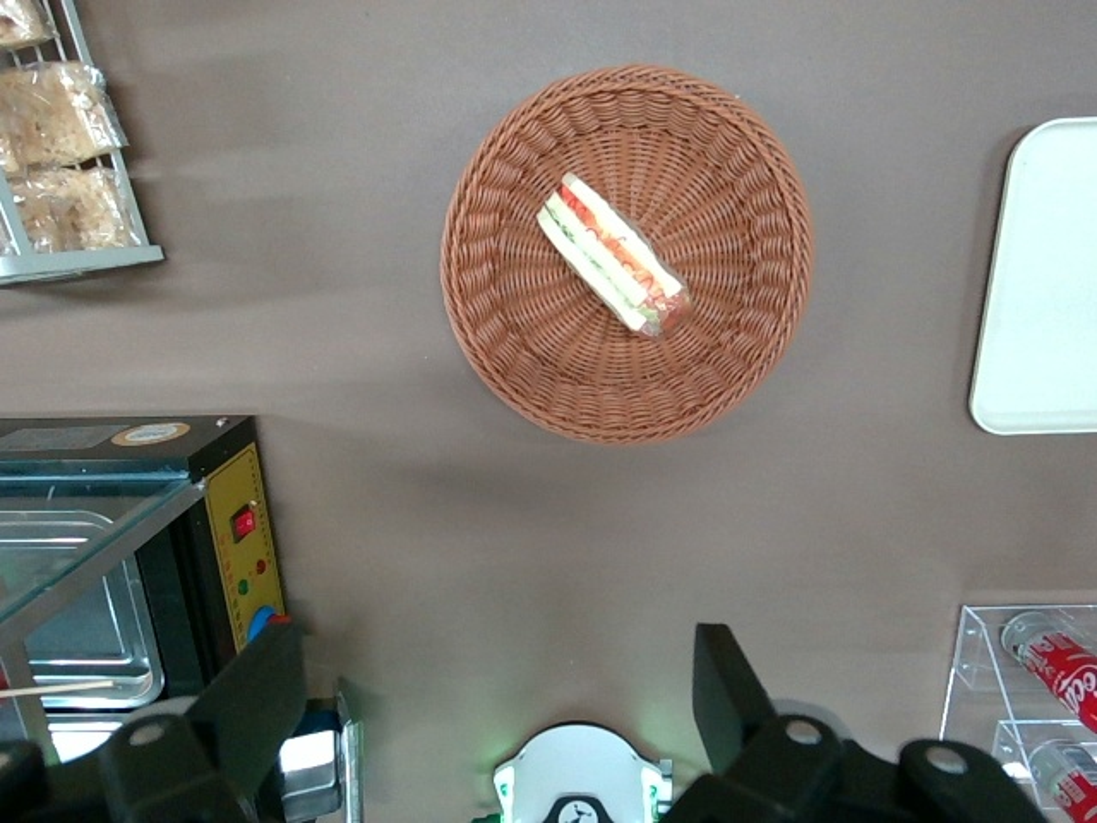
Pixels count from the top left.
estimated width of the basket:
28.8 cm
